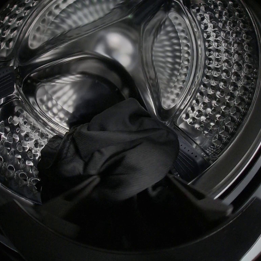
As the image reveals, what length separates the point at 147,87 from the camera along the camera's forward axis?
0.184 meters

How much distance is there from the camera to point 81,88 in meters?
0.162

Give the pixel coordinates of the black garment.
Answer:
(119, 150)

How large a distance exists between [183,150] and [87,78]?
359 mm

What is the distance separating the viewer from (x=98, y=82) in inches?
6.44

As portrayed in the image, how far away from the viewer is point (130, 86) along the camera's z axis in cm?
17.6

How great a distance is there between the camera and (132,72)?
156mm

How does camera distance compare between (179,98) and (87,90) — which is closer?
(87,90)

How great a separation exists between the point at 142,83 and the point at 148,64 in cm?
4.2

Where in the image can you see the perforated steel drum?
(228,85)

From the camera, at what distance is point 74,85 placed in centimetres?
15.5

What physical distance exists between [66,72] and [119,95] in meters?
0.125

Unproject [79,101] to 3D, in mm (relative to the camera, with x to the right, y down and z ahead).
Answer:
(-113, -65, 174)

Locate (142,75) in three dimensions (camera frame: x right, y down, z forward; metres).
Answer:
(0.026, -0.114, 0.166)

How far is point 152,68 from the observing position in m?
0.164

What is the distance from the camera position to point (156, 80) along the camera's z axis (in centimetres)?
18.8

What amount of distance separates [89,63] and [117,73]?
2.25 inches

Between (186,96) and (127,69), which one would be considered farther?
(186,96)

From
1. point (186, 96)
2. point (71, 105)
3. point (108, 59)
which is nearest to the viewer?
point (108, 59)
